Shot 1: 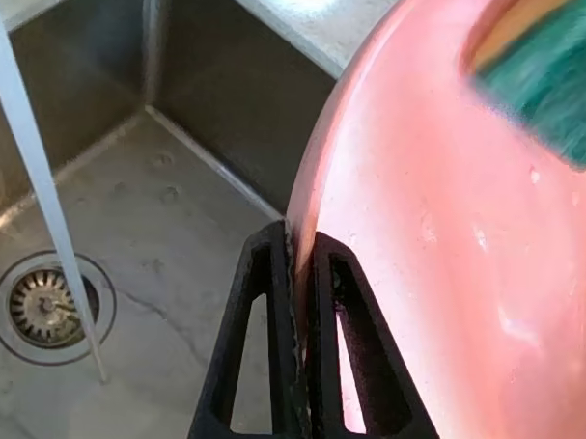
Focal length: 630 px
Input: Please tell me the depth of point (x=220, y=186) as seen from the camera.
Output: about 69.9 cm
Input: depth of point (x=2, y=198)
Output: about 59.6 cm
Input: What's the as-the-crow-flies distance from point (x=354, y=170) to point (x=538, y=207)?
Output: about 9.9 cm
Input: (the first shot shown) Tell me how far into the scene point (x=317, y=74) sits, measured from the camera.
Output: about 53.7 cm
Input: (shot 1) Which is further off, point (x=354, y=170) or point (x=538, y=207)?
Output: point (x=538, y=207)
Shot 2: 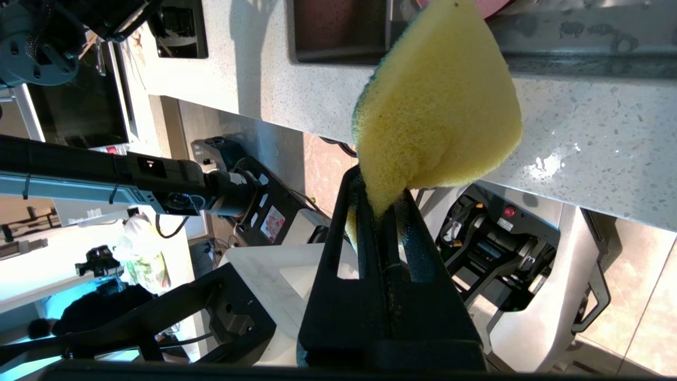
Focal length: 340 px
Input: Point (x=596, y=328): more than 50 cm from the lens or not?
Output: yes
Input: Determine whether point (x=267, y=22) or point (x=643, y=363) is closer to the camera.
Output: point (x=267, y=22)
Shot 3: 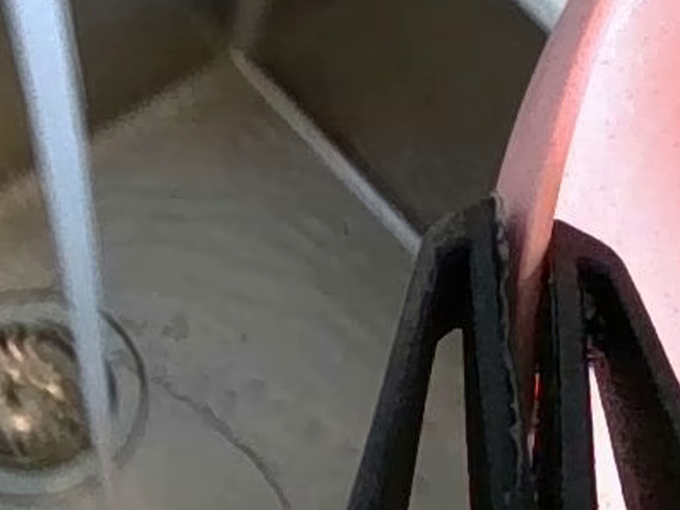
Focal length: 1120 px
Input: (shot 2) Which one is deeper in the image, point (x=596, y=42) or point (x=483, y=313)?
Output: point (x=483, y=313)
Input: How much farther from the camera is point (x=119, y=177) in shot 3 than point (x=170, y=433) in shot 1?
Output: 12.6 cm
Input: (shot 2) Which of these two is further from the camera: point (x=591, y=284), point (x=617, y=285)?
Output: point (x=617, y=285)
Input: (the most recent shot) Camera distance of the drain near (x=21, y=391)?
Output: about 61.5 cm
